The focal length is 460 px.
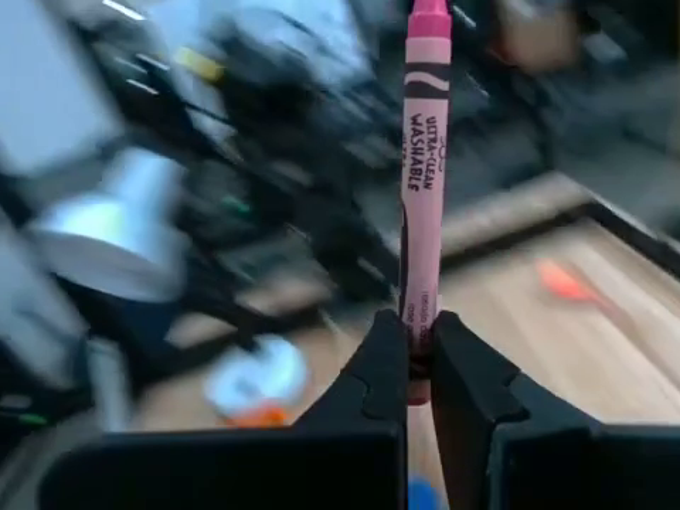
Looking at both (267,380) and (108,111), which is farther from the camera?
(108,111)

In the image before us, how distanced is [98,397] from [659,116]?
351.9cm

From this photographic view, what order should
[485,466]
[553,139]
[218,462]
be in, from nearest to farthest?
[218,462], [485,466], [553,139]

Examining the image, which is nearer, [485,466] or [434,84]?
[485,466]

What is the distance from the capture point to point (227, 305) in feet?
2.020

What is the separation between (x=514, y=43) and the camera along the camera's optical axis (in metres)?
2.080

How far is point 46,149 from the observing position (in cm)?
296.8

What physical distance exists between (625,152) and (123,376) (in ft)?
9.846

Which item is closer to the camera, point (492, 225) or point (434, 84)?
point (434, 84)

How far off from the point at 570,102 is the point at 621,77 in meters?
0.564

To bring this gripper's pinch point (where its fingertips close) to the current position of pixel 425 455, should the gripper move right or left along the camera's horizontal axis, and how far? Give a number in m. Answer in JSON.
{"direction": "right", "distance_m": 0.062}

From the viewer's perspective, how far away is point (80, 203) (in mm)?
464

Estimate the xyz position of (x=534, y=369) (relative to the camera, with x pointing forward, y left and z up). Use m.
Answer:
(0.466, -0.206, -0.121)

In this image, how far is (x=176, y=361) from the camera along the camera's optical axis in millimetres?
742

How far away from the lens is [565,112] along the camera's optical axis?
9.867 ft

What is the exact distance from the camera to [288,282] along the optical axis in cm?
86.3

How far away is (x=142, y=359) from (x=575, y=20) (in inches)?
85.23

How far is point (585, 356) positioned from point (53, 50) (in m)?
3.616

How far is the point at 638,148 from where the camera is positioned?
2.661 meters

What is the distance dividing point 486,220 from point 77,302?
0.630 metres

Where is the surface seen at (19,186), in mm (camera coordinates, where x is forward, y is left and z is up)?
(604, 397, 85)

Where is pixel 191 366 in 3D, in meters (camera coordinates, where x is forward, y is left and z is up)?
(0.719, 0.223, -0.169)

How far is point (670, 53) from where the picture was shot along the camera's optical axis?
305.5 cm

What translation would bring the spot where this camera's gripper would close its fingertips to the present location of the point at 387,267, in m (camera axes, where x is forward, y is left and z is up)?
(0.578, -0.052, 0.000)

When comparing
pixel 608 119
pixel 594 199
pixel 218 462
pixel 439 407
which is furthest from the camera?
pixel 608 119

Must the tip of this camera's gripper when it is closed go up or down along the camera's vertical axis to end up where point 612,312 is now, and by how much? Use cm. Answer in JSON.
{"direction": "down", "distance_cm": 4.6}

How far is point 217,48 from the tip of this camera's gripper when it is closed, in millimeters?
391
